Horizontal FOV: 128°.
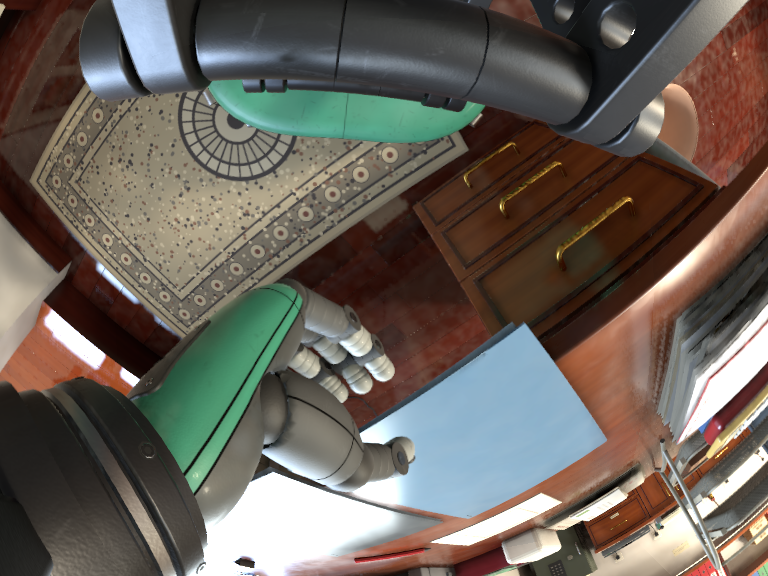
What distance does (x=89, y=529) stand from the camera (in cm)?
2.9

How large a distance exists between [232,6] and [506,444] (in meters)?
0.34

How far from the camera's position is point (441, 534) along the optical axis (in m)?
0.44

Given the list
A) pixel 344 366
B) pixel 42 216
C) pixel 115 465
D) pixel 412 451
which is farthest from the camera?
pixel 42 216

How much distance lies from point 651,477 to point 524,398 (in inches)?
113.95

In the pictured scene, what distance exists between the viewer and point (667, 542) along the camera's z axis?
164.1 centimetres

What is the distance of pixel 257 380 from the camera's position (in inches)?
3.47

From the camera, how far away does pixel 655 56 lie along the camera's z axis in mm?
78

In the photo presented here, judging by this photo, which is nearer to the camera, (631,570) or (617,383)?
(617,383)

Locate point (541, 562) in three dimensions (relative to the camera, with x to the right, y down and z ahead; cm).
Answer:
(129.6, 225.9, 197.6)

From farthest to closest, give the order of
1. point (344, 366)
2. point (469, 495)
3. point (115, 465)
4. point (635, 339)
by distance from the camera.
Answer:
point (469, 495), point (635, 339), point (344, 366), point (115, 465)

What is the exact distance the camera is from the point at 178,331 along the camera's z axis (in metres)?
1.03

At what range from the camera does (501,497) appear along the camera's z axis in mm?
364

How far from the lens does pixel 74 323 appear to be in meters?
0.81

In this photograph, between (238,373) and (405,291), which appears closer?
(238,373)

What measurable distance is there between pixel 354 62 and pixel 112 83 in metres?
0.10

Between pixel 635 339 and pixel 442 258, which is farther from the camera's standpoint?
pixel 442 258

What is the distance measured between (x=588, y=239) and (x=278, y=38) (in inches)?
18.52

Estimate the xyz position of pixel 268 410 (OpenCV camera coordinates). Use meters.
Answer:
(-0.032, 0.034, 0.087)

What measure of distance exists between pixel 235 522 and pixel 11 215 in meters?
1.19

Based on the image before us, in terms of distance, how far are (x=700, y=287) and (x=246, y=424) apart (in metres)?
0.35

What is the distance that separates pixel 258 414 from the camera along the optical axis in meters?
0.08

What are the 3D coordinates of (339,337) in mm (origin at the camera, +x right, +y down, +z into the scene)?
(-23, 26, 178)
